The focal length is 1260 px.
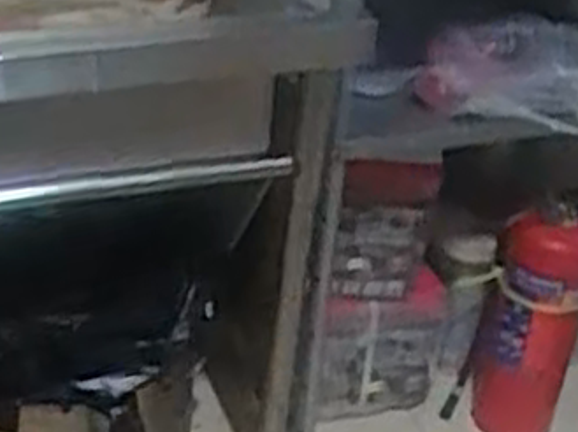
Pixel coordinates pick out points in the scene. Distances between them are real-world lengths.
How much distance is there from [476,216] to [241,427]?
567 mm

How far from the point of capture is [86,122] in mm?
1343

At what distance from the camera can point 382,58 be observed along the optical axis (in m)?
1.657

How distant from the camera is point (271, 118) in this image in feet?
4.631

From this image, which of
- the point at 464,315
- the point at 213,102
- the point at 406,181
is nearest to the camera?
the point at 213,102

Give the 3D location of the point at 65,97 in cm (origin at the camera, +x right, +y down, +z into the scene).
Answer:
(-22.6, -12.0, 129.4)

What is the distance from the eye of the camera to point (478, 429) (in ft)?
6.232

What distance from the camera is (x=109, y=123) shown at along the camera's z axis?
136.0 cm

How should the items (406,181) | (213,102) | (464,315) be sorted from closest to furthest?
(213,102), (406,181), (464,315)

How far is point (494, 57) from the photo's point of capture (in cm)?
159.3

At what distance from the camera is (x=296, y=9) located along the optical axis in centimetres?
134.1

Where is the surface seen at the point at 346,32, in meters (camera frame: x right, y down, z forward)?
(0.061, -0.194, 1.367)

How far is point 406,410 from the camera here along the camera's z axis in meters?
1.934

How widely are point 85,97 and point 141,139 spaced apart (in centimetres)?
10.6

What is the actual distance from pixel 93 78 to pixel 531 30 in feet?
1.993

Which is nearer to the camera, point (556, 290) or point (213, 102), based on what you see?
point (213, 102)

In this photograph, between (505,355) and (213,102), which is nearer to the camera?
(213,102)

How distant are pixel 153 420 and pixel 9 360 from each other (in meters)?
0.331

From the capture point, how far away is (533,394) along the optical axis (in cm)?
186.3

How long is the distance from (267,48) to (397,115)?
1.097ft

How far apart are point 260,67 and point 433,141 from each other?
1.076ft

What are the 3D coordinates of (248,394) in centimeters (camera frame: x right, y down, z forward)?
(-5.3, 23.3, 164.4)
